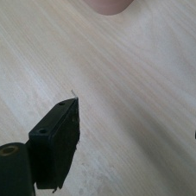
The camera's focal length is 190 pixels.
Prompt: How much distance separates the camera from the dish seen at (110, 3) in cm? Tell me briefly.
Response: Around 15.2 centimeters.

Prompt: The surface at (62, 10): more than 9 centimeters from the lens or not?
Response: yes

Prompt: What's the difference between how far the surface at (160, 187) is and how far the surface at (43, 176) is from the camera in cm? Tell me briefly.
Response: About 6.9 centimeters.

